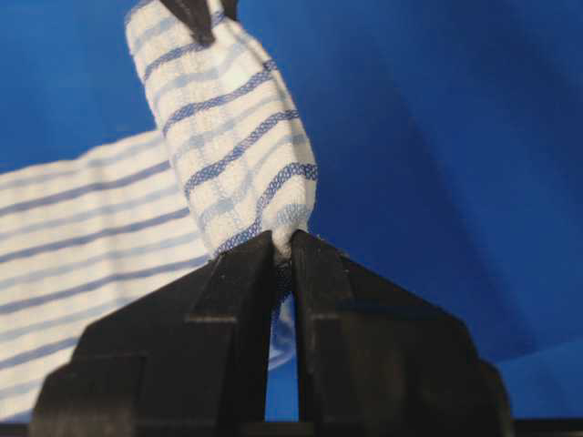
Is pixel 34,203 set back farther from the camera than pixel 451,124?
No
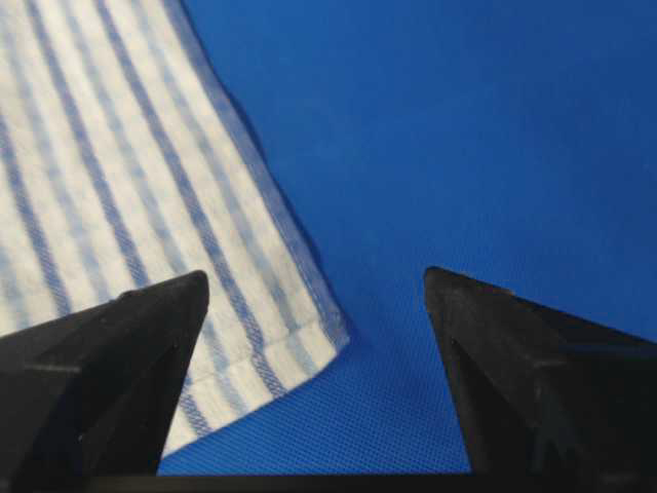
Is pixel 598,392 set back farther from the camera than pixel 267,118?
No
